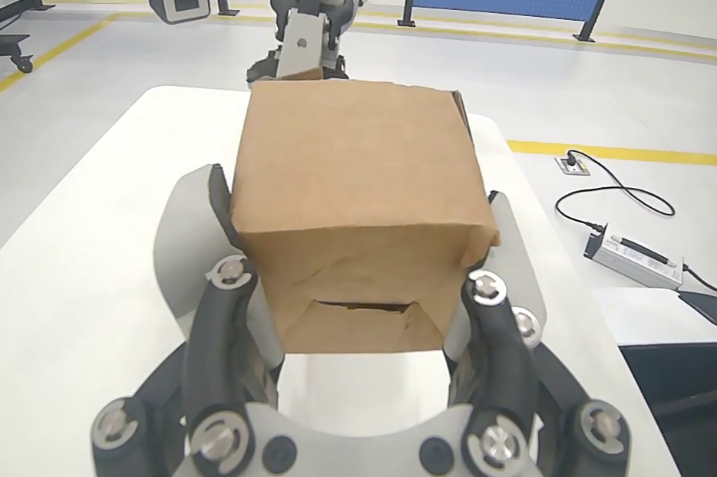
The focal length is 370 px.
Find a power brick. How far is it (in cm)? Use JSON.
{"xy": [634, 254], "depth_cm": 115.0}
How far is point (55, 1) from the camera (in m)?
2.79
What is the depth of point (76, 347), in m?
0.28
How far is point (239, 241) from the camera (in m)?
0.10
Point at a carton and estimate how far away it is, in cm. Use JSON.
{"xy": [353, 152], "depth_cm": 11.8}
